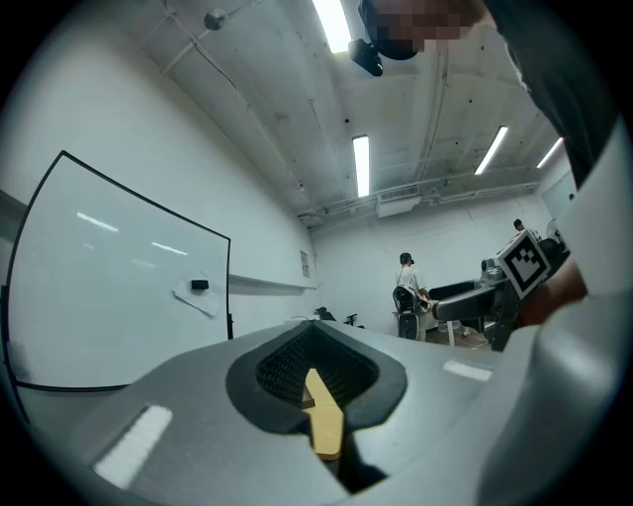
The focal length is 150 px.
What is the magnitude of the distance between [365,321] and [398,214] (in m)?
2.945

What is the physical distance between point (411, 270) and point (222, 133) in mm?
3276

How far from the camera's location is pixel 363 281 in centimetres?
357.3

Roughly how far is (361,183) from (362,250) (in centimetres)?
187.3

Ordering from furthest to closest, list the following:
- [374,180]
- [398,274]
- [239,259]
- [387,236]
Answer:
[387,236] → [374,180] → [398,274] → [239,259]

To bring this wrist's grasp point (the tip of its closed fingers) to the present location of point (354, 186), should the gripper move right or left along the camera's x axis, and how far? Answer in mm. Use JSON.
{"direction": "right", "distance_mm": 877}

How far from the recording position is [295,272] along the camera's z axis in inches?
106.73

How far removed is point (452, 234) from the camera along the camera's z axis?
3.071m

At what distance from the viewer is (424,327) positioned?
67.28 inches

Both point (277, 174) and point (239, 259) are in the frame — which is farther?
point (277, 174)

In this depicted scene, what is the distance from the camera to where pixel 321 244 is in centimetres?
423.0

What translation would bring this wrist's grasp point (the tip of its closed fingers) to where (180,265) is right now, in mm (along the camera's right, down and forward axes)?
(-764, 23, 555)

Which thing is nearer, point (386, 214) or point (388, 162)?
point (388, 162)

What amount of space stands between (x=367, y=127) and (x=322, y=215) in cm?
231.3

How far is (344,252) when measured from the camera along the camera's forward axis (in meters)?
3.945

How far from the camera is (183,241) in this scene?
2.324 ft

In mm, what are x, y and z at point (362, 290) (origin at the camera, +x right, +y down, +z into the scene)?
(1155, 946, 3516)

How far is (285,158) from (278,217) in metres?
1.008

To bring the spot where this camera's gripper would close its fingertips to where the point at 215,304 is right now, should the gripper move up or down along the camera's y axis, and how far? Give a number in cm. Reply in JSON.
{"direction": "down", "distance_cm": 29.1}

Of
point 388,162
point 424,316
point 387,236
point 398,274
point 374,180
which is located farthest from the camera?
point 387,236

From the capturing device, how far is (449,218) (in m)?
3.181

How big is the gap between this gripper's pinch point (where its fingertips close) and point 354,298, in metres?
3.709

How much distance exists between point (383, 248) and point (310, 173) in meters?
2.530

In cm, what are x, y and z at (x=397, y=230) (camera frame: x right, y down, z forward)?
(215.9, -55.9, 364.1)

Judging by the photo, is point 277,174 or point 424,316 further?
point 277,174

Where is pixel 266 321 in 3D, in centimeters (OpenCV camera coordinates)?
(-63.4, 90.8, 177.6)

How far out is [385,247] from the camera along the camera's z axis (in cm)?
363.1
